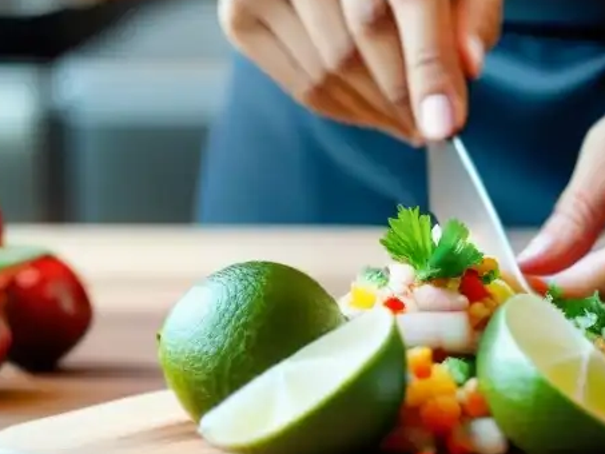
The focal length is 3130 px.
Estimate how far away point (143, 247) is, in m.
1.34
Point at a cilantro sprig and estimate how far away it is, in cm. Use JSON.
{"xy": [429, 249], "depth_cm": 101.5}
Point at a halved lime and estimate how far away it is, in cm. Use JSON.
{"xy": [317, 399], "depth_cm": 91.8}
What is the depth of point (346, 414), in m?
0.92
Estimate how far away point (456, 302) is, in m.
1.01
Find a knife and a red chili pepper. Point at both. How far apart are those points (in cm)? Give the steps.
Knife: pixel (469, 204), depth ≈ 113.9 cm
Red chili pepper: pixel (44, 314), depth ≈ 113.3 cm
Offset in the image plane ≈ 15.8 cm
Depth offset = 113.9 - 113.3 = 0.6 cm
Distance = sqrt(offset in the image plane^2 + depth offset^2) = sqrt(15.8^2 + 0.6^2) = 15.8 cm
